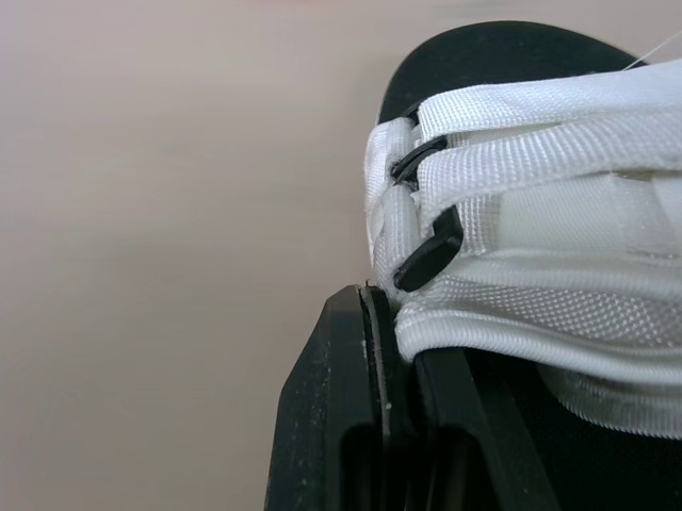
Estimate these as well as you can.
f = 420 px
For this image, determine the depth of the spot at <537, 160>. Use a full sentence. The camera is separated from the spot at <537, 160> by 69 millimetres.
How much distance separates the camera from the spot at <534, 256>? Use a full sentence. The spot at <534, 256> appears at a camera distance of 68 millimetres.
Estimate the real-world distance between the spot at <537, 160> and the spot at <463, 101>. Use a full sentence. The spot at <537, 160> and the spot at <463, 101> sit about 23 millimetres from each other.
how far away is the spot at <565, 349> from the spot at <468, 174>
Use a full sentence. Taking depth into account, the spot at <468, 174> and the spot at <565, 349> are 32 millimetres apart.
